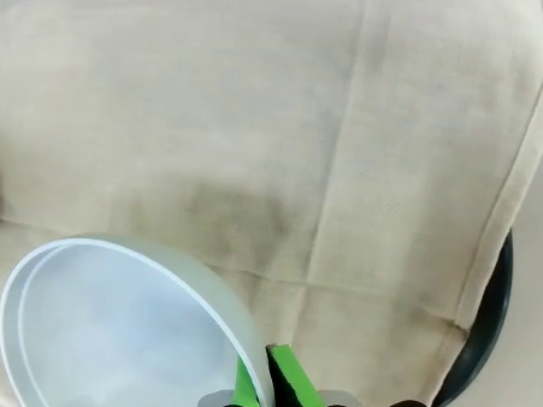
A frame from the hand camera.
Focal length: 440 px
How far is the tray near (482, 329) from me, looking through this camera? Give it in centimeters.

17.0 cm

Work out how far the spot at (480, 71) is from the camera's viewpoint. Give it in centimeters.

16.9 cm

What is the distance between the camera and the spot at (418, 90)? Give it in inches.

7.1 in

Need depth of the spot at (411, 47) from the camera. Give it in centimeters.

17.6 cm

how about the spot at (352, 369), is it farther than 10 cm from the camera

yep

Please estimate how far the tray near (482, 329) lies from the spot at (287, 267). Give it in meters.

0.096 m

